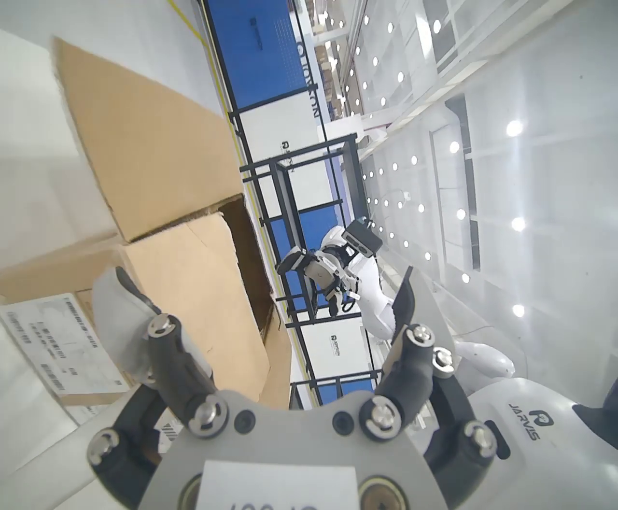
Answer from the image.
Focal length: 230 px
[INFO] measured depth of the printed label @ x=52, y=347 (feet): 0.6
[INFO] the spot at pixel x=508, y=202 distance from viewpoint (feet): 12.1
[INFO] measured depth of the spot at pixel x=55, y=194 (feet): 0.8
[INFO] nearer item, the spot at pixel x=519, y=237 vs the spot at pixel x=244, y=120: spot at pixel x=244, y=120
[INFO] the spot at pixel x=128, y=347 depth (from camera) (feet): 0.3
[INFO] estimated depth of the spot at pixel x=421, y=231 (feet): 18.3
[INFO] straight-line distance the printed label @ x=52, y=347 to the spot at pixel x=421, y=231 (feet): 20.8
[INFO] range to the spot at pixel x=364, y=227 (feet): 1.3
